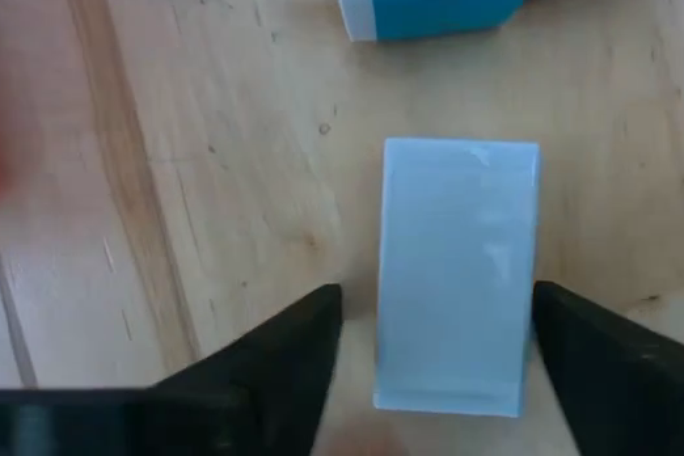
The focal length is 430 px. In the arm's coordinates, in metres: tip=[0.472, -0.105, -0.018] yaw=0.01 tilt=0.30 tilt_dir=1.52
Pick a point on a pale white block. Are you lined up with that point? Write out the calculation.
Pale white block: at (457, 273)
Where the gripper would land: (440, 298)
Gap right in the image ≈ 0.000 m
Gap up in the image ≈ 0.011 m
Image right, in the arm's axes = (cos(yaw), sin(yaw)) = (cos(0.01), sin(0.01)) = (1.000, 0.010)
Image up, in the arm's axes = (-sin(yaw), cos(yaw)) = (-0.010, 1.000)
Move = gap right * image right + gap up * image up = 0.000 * (1.000, 0.010) + 0.011 * (-0.010, 1.000) = (0.000, 0.011) m
New position = tip + move = (0.472, -0.105) + (0.000, 0.011) = (0.472, -0.094) m
Length of the move = sqrt(0.000^2 + 0.011^2) = 0.011 m
Lined up (within 0.02 m)? 0.011 < 0.02, so yes
